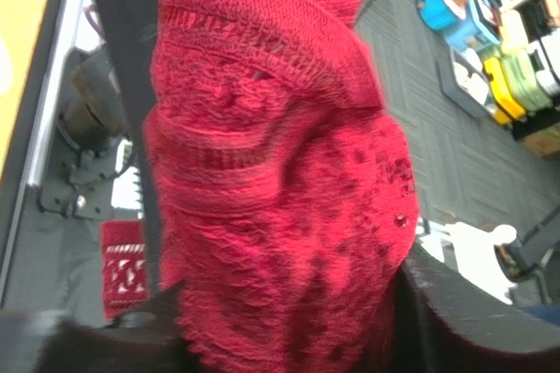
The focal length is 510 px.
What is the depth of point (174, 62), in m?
0.079
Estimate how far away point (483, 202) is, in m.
3.265
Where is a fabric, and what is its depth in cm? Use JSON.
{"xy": [275, 141], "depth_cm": 7.9}
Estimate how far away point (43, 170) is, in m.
0.501
